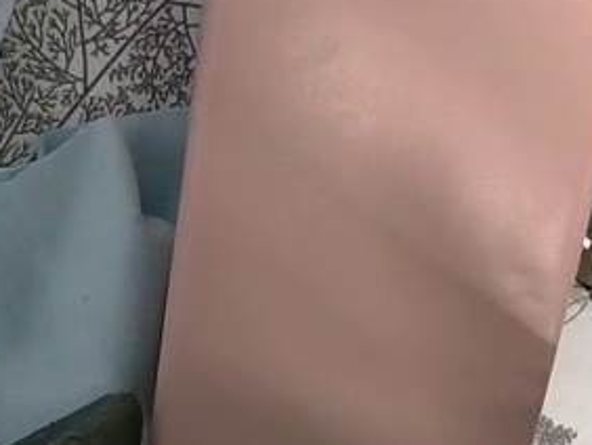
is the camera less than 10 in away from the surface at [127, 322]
yes

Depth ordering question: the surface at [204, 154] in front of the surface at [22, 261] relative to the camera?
yes

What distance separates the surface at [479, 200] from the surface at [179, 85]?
roughly 2.4 in

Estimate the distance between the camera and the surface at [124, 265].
roughly 6.1 in

